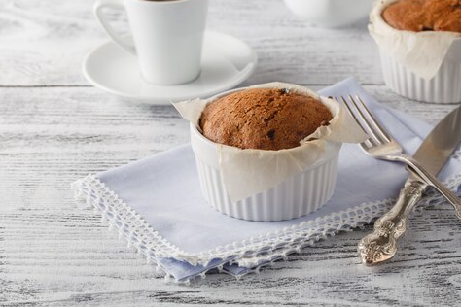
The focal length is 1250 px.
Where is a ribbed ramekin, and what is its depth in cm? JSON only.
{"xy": [272, 198], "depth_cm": 71.5}
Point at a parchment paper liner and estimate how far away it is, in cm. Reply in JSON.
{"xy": [280, 161], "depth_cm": 69.9}
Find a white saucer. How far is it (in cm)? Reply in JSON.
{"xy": [209, 82], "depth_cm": 90.7}
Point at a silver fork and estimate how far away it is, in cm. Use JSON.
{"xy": [397, 153], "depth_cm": 77.8}
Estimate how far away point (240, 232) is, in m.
0.71
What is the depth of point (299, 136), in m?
0.72
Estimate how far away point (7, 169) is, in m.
0.80
